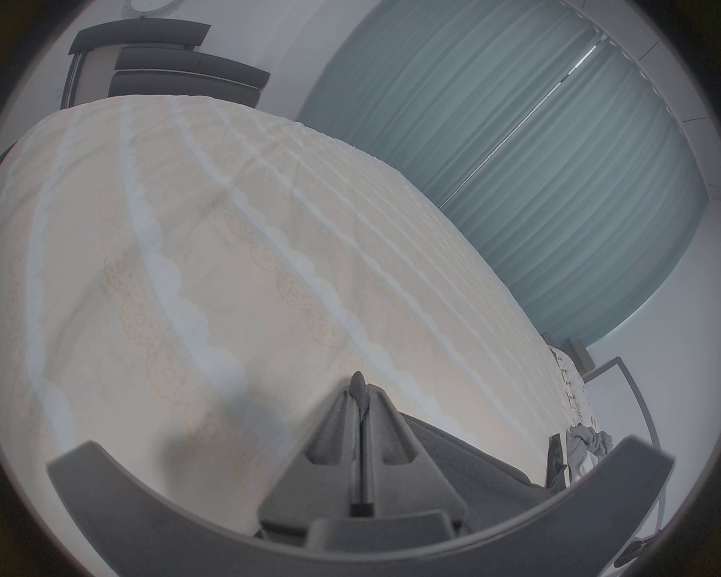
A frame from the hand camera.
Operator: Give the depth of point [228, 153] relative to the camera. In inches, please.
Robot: 6.7 in
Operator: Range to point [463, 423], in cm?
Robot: 13.5 cm
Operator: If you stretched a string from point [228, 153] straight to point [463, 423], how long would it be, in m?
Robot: 0.364 m
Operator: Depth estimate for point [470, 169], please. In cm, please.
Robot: 107.3 cm
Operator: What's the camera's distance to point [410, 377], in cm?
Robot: 13.5 cm
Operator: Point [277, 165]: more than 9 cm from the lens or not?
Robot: yes
